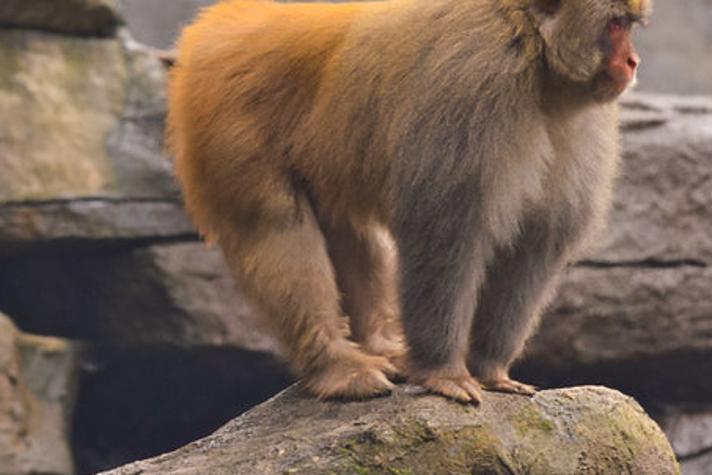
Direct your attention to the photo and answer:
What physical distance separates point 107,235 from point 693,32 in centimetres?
1218

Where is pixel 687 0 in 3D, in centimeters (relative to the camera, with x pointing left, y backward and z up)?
(-277, -2783, 197)

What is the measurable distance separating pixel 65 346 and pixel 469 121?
7813mm

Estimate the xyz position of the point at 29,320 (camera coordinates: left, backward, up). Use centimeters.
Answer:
(175, -1784, -44)

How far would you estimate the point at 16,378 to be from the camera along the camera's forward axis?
1625 cm

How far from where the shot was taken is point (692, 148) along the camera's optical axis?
16239mm

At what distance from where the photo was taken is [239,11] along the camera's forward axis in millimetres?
11416

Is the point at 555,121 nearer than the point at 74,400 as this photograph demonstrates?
Yes

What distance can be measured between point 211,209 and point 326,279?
738mm

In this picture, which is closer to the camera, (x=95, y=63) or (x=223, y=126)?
(x=223, y=126)

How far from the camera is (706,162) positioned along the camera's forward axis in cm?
1621

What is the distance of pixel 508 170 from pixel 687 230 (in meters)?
6.83

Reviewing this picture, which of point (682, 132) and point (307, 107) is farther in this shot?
point (682, 132)

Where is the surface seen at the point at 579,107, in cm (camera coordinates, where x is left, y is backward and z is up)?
(-66, -982, 38)

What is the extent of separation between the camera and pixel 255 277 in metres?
10.3

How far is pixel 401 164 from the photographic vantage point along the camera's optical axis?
9.64 metres

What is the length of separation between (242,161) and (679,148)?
6.08 m

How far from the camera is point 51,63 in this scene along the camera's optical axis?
16776 mm

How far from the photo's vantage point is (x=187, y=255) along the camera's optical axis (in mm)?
16609

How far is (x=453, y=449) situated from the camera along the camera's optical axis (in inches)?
360

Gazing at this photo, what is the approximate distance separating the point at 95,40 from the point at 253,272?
22.9ft
